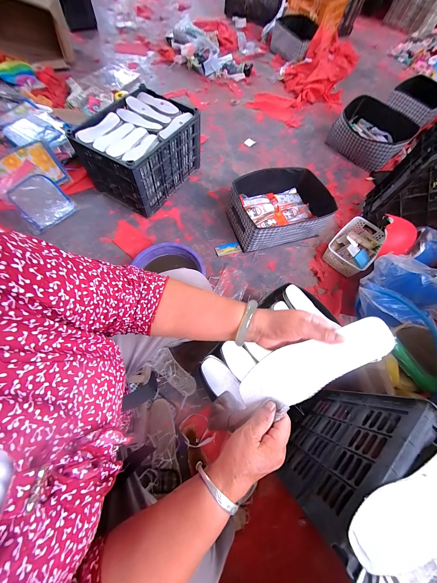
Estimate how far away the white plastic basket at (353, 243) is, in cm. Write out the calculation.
Edge pixels: (372, 224), (336, 271)
Physical size: about 28.8 cm
Size in pixels = sqrt((372 - 336)^2 + (271 - 224)^2) = 59 px
Focal length: about 200 px
Depth = focal length * physical size / size in pixels = 200 * 28.8 / 59 = 97.6 cm
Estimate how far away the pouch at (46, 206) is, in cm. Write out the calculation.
Edge pixels: (24, 179), (57, 224)
Physical size: about 28.9 cm
Size in pixels = sqrt((57 - 24)^2 + (224 - 179)^2) = 56 px
Depth = focal length * physical size / size in pixels = 200 * 28.9 / 56 = 103.2 cm
